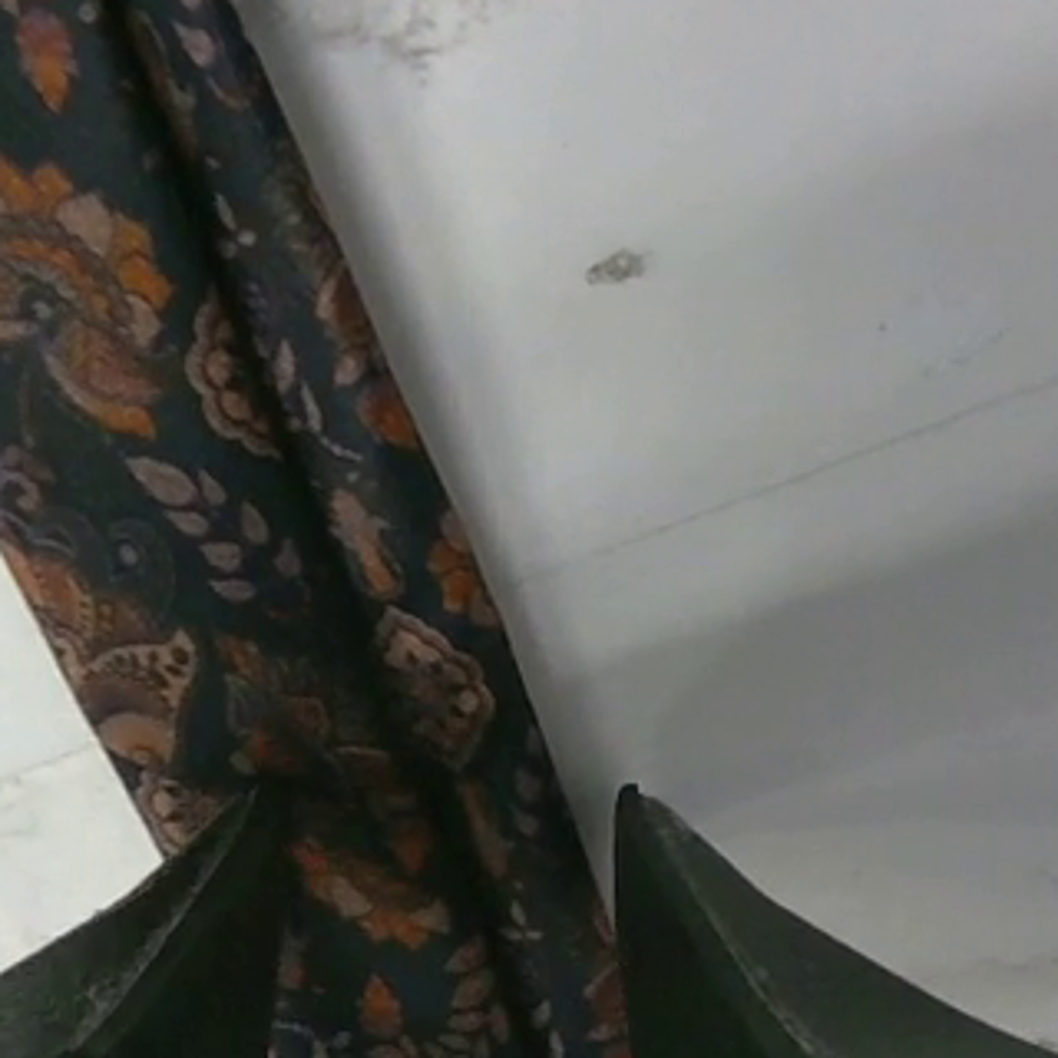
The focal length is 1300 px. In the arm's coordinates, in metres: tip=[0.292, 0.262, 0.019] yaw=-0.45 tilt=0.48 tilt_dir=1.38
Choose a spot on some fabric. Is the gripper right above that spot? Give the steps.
Fabric: at (1, 34)
Spot straight below the gripper: (447, 827)
Error right in the picture ~ -0.040 m
Error up in the picture ~ 0.083 m
Picture right, in the arm's axes = (cos(yaw), sin(yaw)) = (cos(-0.45), sin(-0.45)) = (0.900, -0.435)
Picture up, in the arm's axes = (-sin(yaw), cos(yaw)) = (0.435, 0.900)
Move = error right * picture right + error up * picture up = -0.040 * (0.900, -0.435) + 0.083 * (0.435, 0.900) = (0.000, 0.092) m
Target = tip + move = (0.292, 0.262) + (0.000, 0.092) = (0.292, 0.354) m
Distance to move = sqrt(0.000**2 + 0.092**2) = 0.092 m
Lined up (within 0.02 m)? 0.092 >= 0.02, so no
